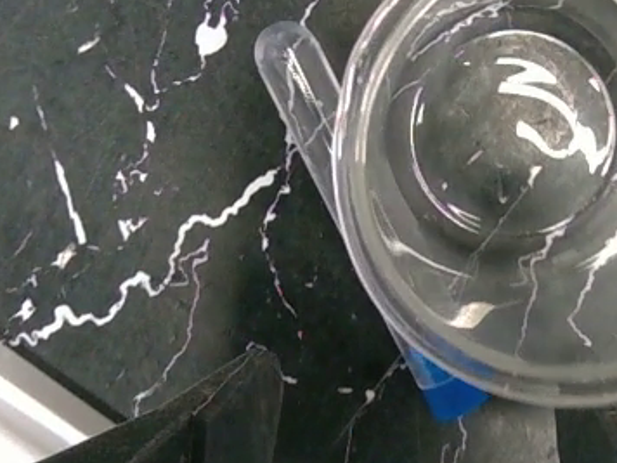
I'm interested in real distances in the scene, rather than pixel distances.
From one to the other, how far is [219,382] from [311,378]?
0.139 ft

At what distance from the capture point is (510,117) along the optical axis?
148mm

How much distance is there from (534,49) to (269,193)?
6.0 cm

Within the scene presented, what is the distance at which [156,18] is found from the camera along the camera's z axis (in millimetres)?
155

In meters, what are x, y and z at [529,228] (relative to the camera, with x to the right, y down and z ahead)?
(0.046, -0.001, 0.152)

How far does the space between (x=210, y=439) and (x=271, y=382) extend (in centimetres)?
3.7

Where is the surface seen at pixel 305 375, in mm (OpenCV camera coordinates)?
(0, 31, 164)

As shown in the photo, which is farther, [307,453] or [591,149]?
[307,453]

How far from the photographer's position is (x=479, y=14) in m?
0.144

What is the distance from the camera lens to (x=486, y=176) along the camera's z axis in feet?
0.494

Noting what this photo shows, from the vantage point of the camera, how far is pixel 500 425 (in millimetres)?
160

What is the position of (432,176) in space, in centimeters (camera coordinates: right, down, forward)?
(2.5, -1.1, 15.2)

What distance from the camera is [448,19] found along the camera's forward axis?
145 mm

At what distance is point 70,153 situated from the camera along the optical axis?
0.163m

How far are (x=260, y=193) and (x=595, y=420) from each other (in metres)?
0.085

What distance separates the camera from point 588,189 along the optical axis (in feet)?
0.486

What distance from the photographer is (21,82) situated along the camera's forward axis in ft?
0.530

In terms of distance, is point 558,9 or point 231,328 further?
point 231,328

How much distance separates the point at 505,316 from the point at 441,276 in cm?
1.6
